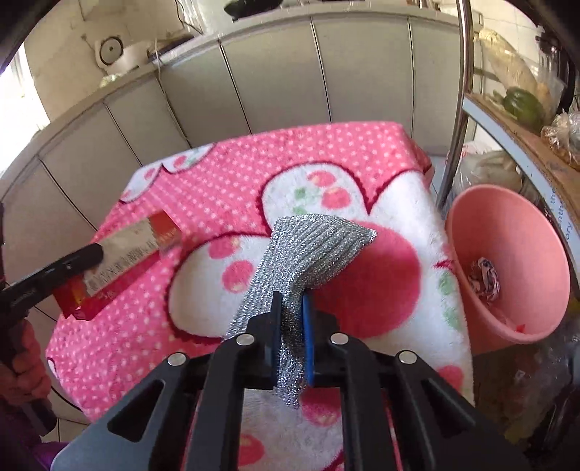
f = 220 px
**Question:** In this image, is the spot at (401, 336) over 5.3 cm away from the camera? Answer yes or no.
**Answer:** Yes

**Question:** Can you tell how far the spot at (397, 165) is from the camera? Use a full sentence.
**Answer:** From the lens, the spot at (397, 165) is about 22 cm away.

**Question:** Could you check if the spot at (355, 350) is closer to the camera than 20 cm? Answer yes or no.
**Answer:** Yes

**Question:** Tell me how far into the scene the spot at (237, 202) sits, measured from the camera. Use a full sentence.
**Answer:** The spot at (237, 202) appears at a camera distance of 26 cm.

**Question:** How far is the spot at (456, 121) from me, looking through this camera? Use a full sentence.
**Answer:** The distance between the lens and the spot at (456, 121) is 41 cm.

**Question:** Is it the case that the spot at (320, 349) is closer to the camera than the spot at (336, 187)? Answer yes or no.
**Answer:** Yes

